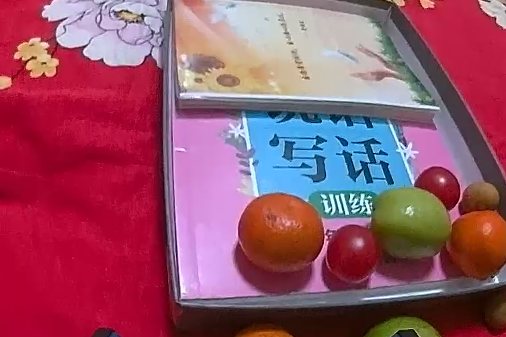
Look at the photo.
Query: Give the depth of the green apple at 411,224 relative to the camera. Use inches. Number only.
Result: 8.3
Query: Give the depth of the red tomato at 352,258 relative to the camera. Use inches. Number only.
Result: 8.1
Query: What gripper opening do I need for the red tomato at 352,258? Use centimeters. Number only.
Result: 2.8
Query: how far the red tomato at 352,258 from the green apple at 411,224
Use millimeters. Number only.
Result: 39
